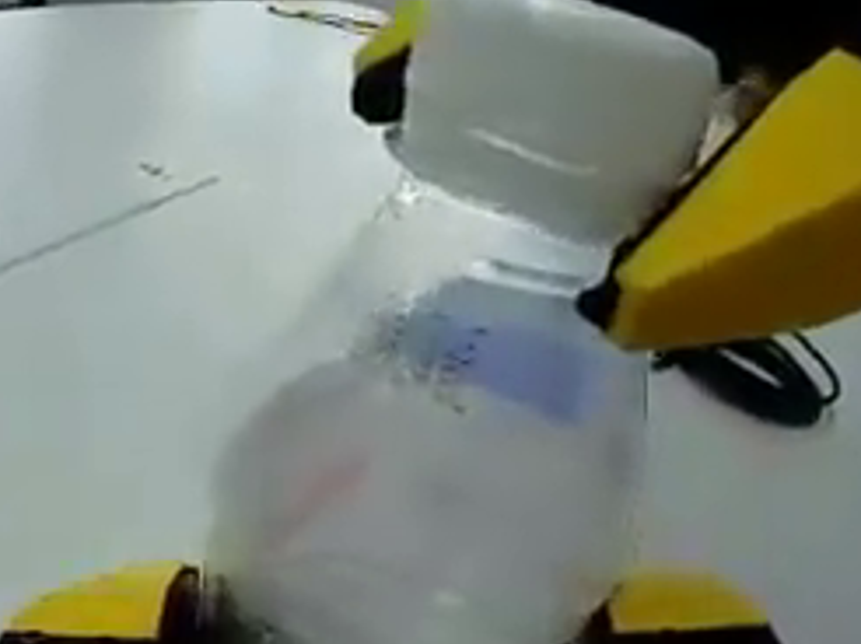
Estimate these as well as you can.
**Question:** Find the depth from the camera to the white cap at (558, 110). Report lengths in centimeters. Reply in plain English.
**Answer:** The white cap at (558, 110) sits 7.0 centimeters from the camera.

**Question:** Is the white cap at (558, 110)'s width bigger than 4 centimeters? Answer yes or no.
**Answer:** No.

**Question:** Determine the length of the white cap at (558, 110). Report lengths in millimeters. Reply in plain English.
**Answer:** Based on the photo, the length of the white cap at (558, 110) is estimated at 31 millimeters.

